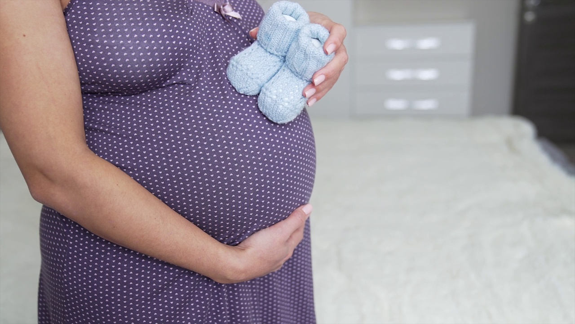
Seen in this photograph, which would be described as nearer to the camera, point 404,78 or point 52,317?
point 52,317

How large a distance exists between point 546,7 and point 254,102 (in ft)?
9.88

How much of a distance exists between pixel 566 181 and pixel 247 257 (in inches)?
41.5

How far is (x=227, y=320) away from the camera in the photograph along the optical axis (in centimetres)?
69

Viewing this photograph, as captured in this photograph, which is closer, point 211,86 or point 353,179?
point 211,86

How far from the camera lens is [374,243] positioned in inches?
42.6

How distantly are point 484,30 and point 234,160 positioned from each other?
127 inches

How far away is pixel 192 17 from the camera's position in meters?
0.61

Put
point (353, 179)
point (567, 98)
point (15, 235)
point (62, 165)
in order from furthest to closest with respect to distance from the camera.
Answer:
point (567, 98) → point (353, 179) → point (15, 235) → point (62, 165)

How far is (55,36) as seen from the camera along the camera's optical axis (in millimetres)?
491

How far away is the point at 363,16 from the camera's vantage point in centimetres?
339

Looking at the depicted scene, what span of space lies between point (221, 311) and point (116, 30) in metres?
0.41

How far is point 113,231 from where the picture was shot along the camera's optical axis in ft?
1.76

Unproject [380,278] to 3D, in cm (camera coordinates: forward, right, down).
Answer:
(96, 19, 24)

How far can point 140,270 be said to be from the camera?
604mm

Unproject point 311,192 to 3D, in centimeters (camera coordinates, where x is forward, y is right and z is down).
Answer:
(76, 4, 5)

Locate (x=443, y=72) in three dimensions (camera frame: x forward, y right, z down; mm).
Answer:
(3090, 1043, -597)

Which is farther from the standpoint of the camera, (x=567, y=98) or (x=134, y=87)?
(x=567, y=98)

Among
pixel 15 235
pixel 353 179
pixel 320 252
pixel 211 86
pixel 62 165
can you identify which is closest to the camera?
pixel 62 165

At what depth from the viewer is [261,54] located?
2.03 feet

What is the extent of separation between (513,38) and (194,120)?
3.32m

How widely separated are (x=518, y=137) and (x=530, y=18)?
171 centimetres

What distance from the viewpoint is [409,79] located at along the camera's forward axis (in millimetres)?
3139
